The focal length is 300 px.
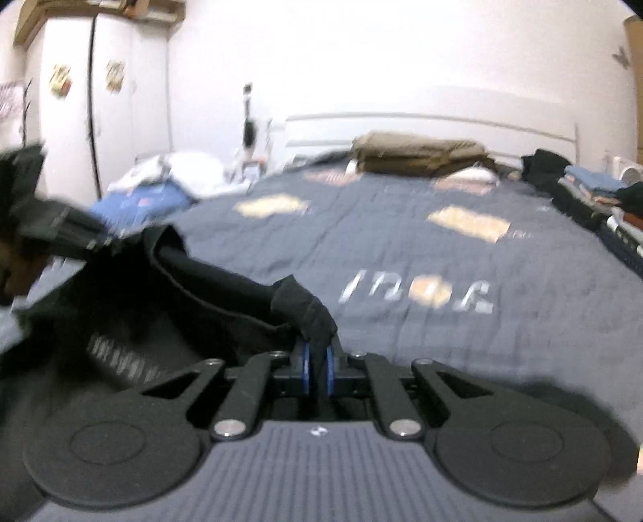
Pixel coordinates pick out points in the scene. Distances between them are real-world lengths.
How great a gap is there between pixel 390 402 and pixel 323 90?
5.798 feet

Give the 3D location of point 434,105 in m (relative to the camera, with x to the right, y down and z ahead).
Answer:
(0.605, -0.853, 1.300)

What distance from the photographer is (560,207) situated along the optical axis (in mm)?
772

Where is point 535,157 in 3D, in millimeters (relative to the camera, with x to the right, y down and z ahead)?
(1059, -544, 1097)

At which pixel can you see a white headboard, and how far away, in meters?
[435, 123], 1.343 meters

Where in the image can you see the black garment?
(209, 297)

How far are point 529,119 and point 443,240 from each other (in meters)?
1.278

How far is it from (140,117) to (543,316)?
2.436 metres

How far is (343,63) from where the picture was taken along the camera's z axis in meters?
1.408

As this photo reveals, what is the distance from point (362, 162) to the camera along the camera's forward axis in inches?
49.68

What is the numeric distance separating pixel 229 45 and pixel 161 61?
656 millimetres

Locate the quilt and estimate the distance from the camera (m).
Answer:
(442, 261), 0.448 m

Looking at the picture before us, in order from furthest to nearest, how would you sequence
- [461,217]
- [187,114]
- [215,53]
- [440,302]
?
[187,114], [215,53], [461,217], [440,302]

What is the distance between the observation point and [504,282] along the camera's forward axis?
0.373 meters

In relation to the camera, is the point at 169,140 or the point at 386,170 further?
the point at 169,140

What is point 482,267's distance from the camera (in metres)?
0.423

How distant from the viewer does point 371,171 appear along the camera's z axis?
49.06 inches

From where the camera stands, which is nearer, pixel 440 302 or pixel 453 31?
pixel 440 302

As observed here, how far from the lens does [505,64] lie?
1070mm

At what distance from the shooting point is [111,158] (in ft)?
5.152
